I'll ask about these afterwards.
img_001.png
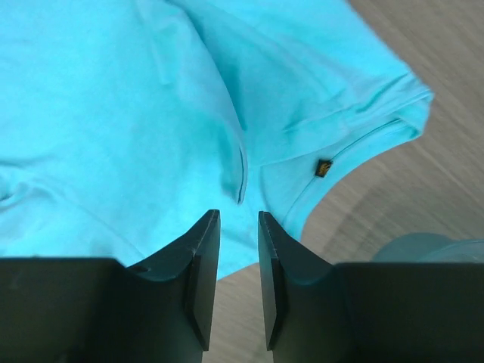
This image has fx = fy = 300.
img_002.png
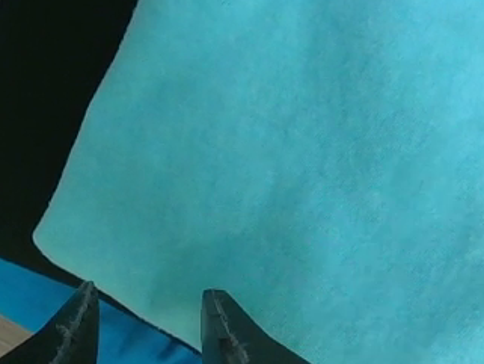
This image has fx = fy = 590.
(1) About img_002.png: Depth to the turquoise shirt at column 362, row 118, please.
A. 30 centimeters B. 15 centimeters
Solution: B. 15 centimeters
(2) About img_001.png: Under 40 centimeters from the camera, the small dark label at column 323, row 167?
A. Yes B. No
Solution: A. Yes
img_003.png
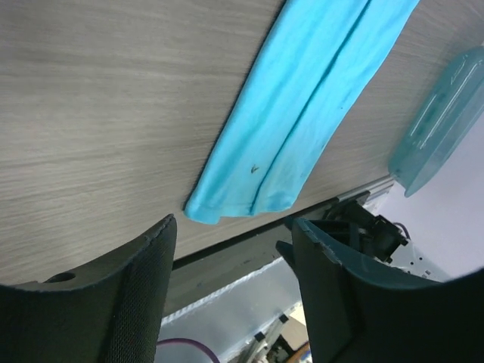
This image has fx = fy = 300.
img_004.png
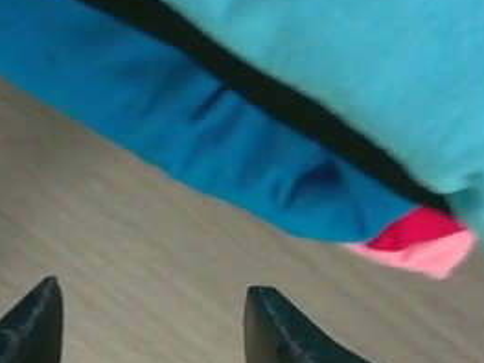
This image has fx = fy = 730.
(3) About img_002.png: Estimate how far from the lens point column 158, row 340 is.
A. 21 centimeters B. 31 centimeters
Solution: A. 21 centimeters
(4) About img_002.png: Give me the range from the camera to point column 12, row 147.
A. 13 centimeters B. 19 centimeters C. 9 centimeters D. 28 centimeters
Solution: B. 19 centimeters
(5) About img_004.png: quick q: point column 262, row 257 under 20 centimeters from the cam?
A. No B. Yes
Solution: A. No
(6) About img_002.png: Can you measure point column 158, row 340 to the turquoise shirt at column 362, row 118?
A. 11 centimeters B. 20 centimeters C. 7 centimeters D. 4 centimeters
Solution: A. 11 centimeters
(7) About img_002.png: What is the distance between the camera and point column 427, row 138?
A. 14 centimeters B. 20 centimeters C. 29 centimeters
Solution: A. 14 centimeters
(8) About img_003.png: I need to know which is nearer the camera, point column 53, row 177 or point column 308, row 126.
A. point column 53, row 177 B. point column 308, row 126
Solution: A. point column 53, row 177
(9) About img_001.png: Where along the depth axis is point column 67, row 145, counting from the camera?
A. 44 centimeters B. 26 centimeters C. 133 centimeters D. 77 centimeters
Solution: B. 26 centimeters
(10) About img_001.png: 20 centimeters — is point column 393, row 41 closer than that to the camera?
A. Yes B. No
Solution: B. No
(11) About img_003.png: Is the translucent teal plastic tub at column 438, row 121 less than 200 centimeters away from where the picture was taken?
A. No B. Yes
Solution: B. Yes
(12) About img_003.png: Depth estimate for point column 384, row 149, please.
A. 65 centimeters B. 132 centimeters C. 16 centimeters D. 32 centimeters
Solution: A. 65 centimeters
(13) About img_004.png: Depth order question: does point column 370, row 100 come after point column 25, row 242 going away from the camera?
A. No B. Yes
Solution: A. No
